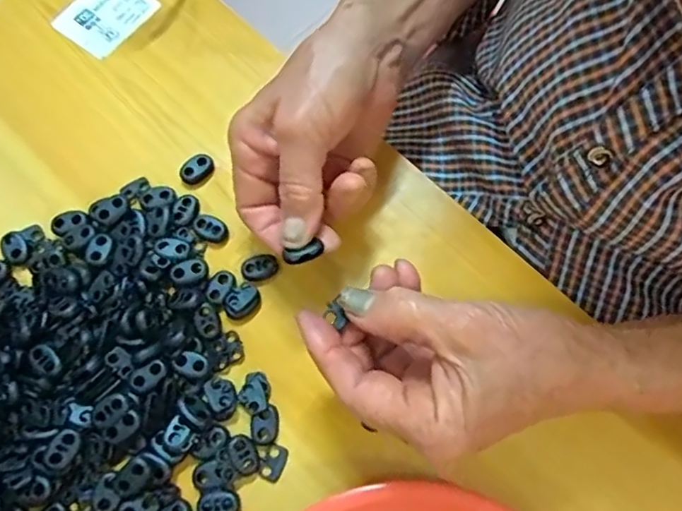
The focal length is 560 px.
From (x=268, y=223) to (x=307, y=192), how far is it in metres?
0.04

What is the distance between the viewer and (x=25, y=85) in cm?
45.1

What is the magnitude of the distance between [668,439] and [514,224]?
154 millimetres

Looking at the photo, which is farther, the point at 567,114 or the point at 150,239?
the point at 150,239

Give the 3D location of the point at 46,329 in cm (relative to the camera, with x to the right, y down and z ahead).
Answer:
(-16.1, 4.1, 32.0)

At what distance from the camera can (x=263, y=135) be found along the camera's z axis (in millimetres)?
295

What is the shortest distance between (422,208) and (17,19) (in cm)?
32.7

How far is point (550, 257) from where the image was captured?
13.27 inches

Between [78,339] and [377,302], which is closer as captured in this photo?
[377,302]

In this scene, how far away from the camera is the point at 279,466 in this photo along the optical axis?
1.001 feet

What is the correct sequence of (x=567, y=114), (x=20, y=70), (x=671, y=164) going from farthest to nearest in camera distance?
1. (x=20, y=70)
2. (x=567, y=114)
3. (x=671, y=164)

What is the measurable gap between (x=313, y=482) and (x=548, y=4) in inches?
11.63

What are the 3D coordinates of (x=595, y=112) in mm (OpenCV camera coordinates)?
(132, -74, 280)

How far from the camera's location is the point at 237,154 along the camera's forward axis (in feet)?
0.99

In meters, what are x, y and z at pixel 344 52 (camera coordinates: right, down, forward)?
(0.002, -0.102, 0.281)

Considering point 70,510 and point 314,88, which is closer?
point 314,88

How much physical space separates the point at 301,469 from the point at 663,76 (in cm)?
27.1

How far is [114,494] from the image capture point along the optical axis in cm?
29.7

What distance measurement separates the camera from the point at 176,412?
0.31 meters

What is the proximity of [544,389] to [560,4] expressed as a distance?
20.9 cm

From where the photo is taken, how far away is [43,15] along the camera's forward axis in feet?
1.43

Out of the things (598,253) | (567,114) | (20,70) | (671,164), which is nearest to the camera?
(671,164)

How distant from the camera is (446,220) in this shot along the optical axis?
349 mm
